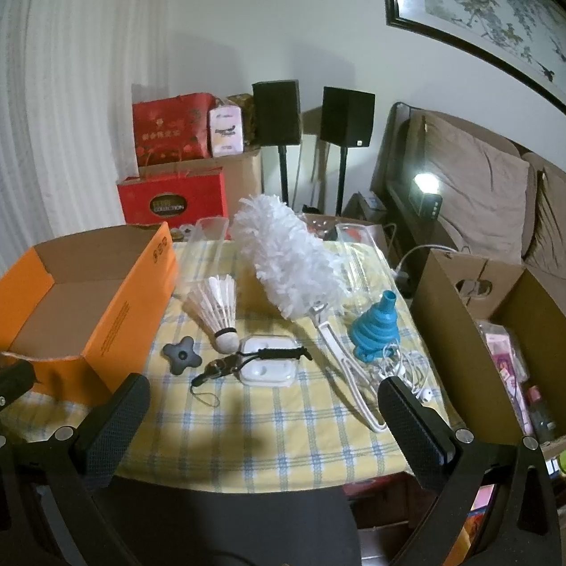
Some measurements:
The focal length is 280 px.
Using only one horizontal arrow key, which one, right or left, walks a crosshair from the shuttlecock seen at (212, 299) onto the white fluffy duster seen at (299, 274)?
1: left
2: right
2
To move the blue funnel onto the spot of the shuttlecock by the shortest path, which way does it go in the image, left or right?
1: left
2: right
1
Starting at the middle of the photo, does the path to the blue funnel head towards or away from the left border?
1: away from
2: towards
1
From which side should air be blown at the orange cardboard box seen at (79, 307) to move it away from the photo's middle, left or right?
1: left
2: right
2
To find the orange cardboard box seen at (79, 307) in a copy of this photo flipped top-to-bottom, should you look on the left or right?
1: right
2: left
2
